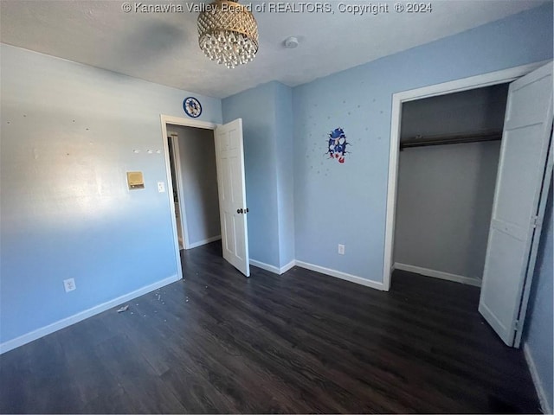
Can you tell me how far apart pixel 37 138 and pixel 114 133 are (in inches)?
22.2

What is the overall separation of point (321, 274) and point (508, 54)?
261 cm

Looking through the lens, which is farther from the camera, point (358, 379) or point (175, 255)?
point (175, 255)

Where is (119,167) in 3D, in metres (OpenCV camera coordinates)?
(-1.62, -0.41, 2.35)

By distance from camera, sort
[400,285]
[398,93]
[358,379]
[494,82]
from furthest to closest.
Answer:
[400,285] → [398,93] → [494,82] → [358,379]

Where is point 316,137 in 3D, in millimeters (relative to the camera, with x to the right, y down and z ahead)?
(475, -840, 2752)

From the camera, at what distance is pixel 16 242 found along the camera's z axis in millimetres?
1829

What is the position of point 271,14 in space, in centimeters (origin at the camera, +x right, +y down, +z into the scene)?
(-4, -127, 150)

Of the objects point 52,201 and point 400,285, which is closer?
point 52,201

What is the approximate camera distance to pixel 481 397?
52.4 inches

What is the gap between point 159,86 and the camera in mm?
2596

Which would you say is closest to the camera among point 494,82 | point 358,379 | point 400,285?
point 358,379

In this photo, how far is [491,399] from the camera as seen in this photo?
4.31ft

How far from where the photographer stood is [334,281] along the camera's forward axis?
9.05 feet

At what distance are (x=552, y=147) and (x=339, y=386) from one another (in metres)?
1.95

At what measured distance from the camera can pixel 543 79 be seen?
1.43 metres

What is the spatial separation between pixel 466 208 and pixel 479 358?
5.05 feet

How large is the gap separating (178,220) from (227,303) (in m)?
2.71

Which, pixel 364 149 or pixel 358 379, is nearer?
pixel 358 379

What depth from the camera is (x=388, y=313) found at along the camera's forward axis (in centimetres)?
212

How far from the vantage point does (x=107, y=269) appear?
91.6 inches

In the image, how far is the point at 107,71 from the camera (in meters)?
2.21

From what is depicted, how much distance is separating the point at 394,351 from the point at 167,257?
2.53 metres
